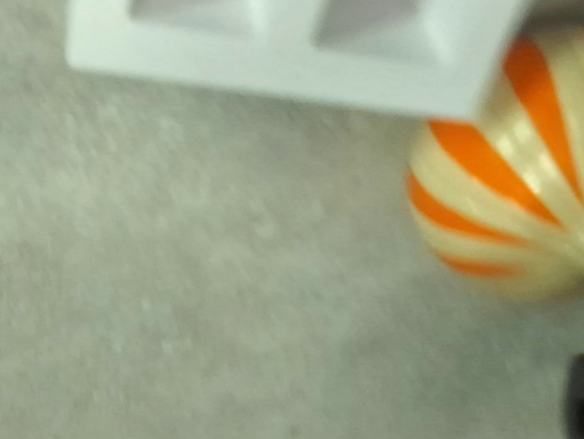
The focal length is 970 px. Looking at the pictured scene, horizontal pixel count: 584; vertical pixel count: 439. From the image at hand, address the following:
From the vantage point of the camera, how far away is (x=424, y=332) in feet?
0.808

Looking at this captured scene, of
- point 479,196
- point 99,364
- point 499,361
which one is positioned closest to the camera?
point 479,196

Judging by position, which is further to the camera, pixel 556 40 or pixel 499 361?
pixel 499 361

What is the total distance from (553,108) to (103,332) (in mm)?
115

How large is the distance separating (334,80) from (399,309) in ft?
0.336

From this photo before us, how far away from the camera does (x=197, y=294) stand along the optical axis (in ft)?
0.740

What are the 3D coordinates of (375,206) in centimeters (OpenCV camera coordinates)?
(1.8, -0.3, 21.8)

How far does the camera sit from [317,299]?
233 mm

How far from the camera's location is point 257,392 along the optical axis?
25.0 centimetres

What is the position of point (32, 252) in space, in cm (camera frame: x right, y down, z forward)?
(-5.6, 0.7, 21.0)

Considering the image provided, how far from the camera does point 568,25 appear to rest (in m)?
0.198

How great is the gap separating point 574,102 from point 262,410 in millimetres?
124

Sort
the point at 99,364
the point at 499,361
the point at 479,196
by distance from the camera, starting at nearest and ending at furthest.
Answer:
the point at 479,196 < the point at 99,364 < the point at 499,361

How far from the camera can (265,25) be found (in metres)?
0.142

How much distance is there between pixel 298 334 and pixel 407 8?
0.339 ft

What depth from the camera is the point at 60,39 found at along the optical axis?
0.595 feet

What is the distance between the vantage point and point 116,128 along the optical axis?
0.195m

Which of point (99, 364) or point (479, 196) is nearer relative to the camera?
point (479, 196)

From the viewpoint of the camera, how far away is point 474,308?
0.799 ft

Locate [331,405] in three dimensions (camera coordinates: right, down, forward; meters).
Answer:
(0.011, 0.050, 0.259)

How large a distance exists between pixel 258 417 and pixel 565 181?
0.119m

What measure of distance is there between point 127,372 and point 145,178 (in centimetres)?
5.8
